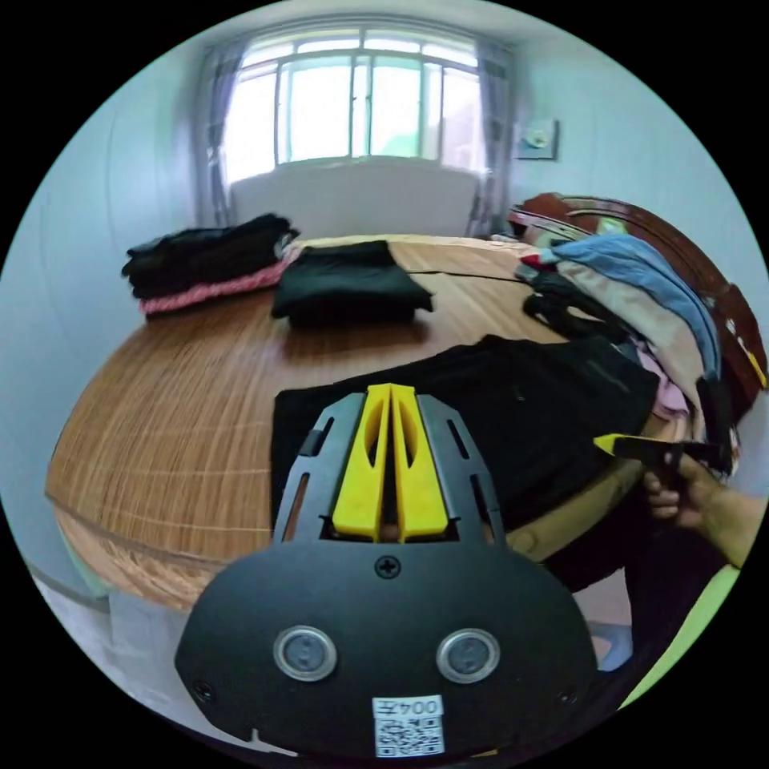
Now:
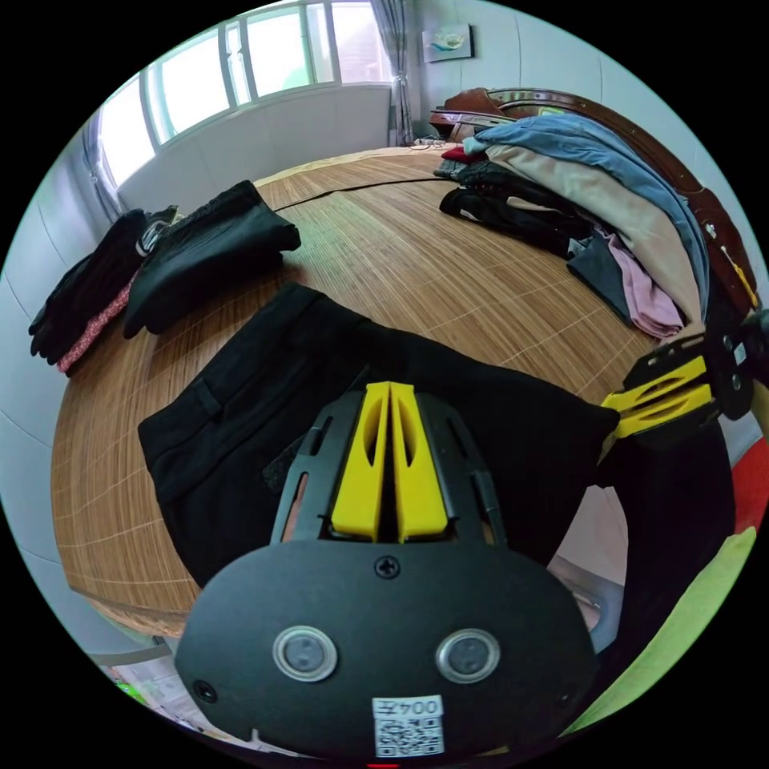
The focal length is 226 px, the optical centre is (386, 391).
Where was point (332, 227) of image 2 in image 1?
[445, 303]
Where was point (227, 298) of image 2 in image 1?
[367, 327]
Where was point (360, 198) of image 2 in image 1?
[461, 284]
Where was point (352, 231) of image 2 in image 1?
[461, 311]
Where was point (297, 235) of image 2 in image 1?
[432, 303]
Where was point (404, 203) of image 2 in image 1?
[494, 297]
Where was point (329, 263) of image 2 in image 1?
[450, 331]
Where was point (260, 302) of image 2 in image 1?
[400, 340]
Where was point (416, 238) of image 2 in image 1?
[507, 328]
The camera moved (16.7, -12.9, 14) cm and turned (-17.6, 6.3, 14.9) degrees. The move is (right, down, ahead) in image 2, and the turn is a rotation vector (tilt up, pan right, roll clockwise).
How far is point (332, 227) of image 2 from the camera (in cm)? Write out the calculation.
In image 1: (445, 303)
Lens distortion: too large to triangulate
Estimated depth ~ 51.2 cm
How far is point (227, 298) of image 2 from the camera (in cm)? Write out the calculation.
In image 1: (367, 327)
Lens distortion: too large to triangulate
Estimated depth ~ 40.6 cm
